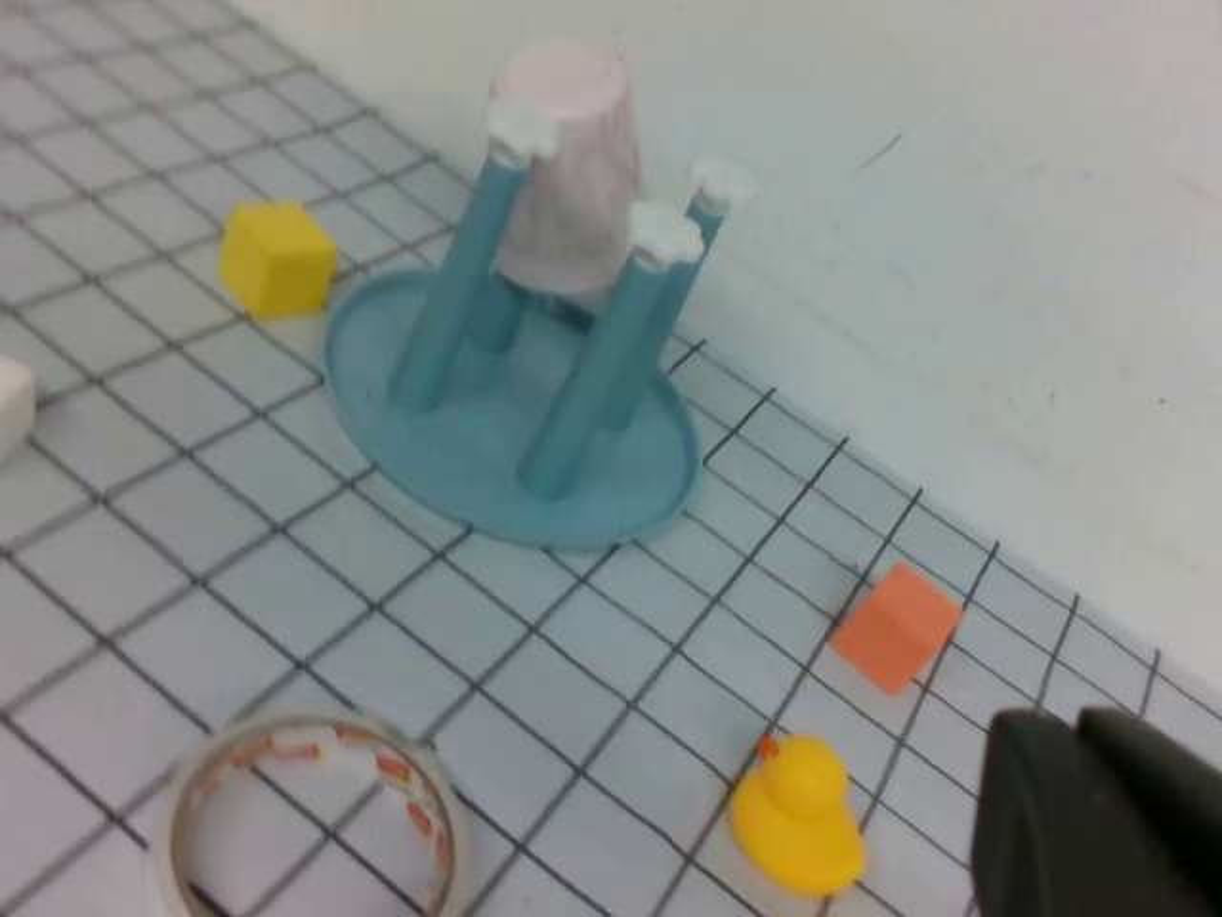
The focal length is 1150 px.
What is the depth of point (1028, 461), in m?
0.588
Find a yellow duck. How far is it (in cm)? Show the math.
Pixel: (791, 816)
Endpoints: (734, 831), (847, 803)
Apparent size = sqrt((847 - 734)^2 + (831 - 803)^2) = 116 px
Real size ≈ 4.1 cm
Distance from the camera = focal length * real size / apparent size = 1150 * 4.1 / 116 = 40.6 cm
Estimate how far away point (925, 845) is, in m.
0.447
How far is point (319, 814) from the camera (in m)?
0.359
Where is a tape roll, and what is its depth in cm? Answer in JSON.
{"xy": [363, 744], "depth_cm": 36.8}
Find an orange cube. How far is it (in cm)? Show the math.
Pixel: (905, 619)
Endpoints: (861, 670), (934, 587)
Apparent size = sqrt((934 - 861)^2 + (670 - 587)^2) = 111 px
Real size ≈ 4.8 cm
Distance from the camera = focal length * real size / apparent size = 1150 * 4.8 / 111 = 49.7 cm
